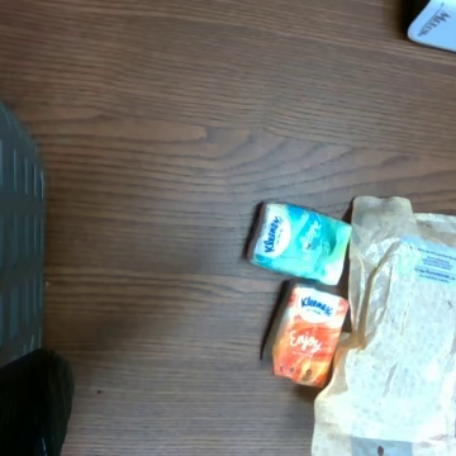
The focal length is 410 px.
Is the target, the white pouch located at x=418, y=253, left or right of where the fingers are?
Right
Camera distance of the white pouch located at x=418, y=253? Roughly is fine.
Around 337 millimeters
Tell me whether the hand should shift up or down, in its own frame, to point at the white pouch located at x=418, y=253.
Down
